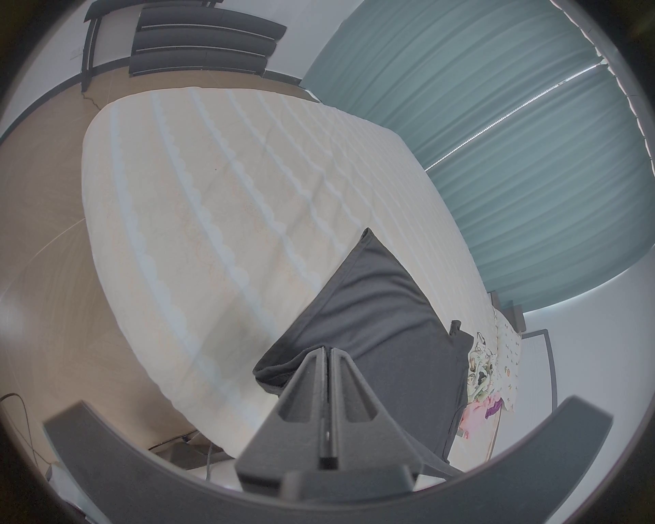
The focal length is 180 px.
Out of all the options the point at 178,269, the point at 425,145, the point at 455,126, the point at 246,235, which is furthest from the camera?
the point at 425,145

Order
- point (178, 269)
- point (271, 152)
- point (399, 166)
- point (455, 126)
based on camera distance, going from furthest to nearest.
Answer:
point (455, 126), point (399, 166), point (271, 152), point (178, 269)

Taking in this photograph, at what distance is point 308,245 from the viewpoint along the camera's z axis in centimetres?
24.6

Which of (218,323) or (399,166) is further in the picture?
(399,166)

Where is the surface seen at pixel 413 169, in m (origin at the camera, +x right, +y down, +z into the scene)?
(0.467, -0.495, 0.826)

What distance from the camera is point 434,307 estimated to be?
41.4 centimetres

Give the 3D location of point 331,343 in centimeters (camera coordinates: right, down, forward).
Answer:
(0.7, 10.1, 20.8)

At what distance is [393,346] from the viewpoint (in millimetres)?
272

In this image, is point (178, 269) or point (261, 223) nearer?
point (178, 269)

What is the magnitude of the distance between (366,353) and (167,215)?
0.305 metres

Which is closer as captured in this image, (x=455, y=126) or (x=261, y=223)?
(x=261, y=223)

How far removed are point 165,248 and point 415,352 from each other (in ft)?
1.369

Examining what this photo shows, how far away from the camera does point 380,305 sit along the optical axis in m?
0.284

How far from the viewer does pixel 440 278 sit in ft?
1.644

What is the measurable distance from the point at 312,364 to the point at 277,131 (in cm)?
39.1

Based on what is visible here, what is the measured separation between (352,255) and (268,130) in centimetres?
28.7

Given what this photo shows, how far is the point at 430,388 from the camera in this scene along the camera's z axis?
29.6 cm

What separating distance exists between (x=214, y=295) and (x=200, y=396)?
100 mm

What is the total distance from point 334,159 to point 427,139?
4.424 ft

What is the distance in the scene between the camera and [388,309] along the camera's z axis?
0.291m

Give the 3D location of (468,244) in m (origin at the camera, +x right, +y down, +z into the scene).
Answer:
(1.274, -0.161, 1.324)

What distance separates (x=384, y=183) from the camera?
48.8 cm

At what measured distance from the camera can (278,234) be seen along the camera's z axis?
8.76 inches
